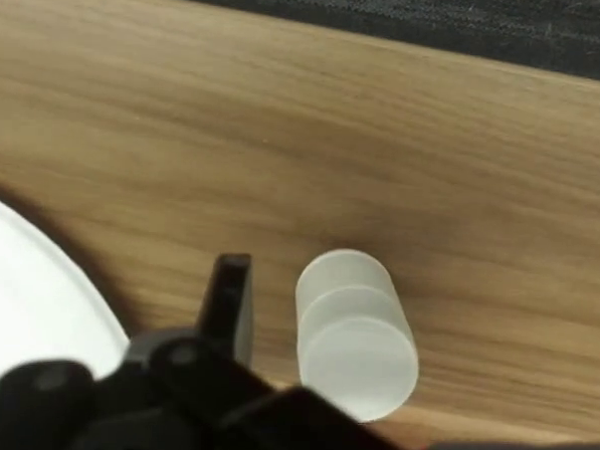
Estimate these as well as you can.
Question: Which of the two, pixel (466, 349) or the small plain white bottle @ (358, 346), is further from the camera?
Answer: pixel (466, 349)

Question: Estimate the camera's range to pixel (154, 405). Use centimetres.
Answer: about 11.2 centimetres

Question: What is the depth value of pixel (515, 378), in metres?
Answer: about 0.264 metres

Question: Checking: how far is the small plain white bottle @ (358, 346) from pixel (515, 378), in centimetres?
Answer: about 9.6 centimetres

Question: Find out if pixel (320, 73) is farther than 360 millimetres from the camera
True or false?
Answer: false

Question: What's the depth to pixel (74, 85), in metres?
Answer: about 0.230 metres

